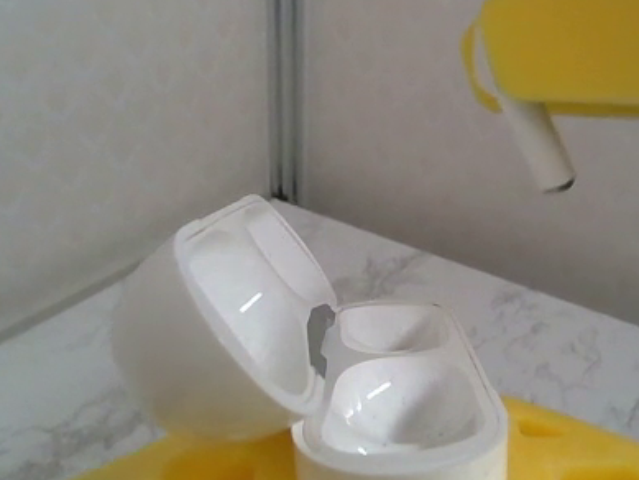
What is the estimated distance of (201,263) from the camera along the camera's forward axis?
64 mm

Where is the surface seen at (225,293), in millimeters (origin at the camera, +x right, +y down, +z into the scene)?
(-9, 5, 66)

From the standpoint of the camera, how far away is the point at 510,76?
90mm

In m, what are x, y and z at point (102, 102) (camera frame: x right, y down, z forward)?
(-0.212, -0.135, 0.659)

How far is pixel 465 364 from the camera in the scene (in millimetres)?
68

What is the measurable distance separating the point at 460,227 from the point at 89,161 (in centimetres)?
43.3

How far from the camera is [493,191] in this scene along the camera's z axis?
754 millimetres

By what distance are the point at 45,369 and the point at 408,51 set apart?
506 millimetres

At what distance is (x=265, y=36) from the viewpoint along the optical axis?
32.30 inches

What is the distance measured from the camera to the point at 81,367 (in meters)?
0.58

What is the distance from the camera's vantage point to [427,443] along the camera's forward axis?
0.202 feet

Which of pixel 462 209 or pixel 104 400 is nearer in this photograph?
pixel 104 400

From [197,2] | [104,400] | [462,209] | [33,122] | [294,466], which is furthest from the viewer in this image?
[462,209]

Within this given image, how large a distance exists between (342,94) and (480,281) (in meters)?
0.31

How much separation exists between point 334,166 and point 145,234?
267 mm

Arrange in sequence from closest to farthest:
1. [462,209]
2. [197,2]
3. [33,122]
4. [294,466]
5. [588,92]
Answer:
[294,466] → [588,92] → [33,122] → [197,2] → [462,209]

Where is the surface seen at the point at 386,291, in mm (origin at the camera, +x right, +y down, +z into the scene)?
(74, 56, 690)

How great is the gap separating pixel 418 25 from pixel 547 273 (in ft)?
1.09

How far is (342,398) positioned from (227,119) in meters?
0.78

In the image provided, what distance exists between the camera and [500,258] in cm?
78.3

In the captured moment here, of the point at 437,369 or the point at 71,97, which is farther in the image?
the point at 71,97

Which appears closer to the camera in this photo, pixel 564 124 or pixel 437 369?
pixel 437 369

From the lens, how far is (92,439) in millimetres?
510
